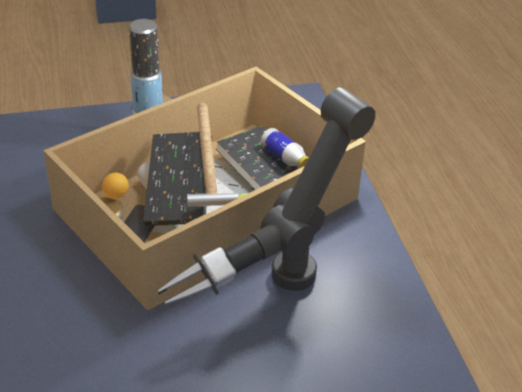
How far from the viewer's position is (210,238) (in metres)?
1.788

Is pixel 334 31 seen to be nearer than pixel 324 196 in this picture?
No

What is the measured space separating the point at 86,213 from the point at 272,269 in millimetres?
416

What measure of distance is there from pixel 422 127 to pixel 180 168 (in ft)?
5.667

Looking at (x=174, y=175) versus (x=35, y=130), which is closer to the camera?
(x=174, y=175)

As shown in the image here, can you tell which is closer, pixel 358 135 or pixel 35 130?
pixel 358 135

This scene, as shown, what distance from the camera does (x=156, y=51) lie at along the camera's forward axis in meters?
2.026

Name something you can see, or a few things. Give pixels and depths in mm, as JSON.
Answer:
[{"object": "can", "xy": [143, 47], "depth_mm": 2000}, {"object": "box", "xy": [174, 179], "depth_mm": 1950}]

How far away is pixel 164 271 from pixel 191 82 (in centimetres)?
202.6

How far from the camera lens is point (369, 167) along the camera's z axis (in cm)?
325.3

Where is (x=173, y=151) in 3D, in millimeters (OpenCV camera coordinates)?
(-201, -102, 1985)

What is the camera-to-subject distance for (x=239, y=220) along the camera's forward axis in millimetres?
1819

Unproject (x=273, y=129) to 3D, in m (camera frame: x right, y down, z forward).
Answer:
(0.031, -0.161, 2.099)

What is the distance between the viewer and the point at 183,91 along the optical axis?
3.607 meters

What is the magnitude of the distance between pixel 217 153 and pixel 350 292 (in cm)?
56.0

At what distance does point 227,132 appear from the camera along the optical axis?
224.7cm

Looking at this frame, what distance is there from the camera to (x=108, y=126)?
1.982 meters

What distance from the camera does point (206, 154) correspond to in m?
1.935
